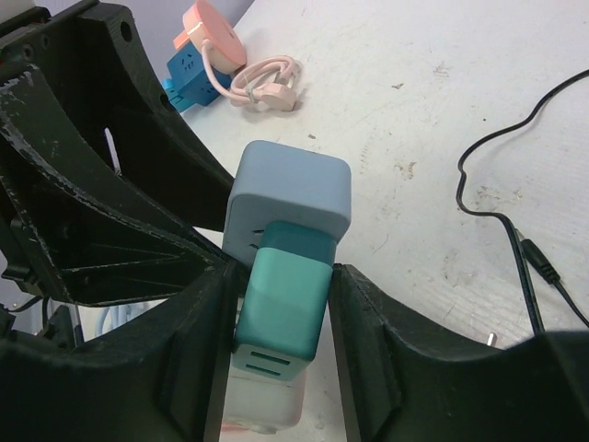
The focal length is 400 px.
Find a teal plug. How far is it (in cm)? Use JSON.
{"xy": [283, 306], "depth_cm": 12.4}
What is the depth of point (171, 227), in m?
0.151
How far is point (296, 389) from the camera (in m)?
0.177
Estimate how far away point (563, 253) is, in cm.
20.5
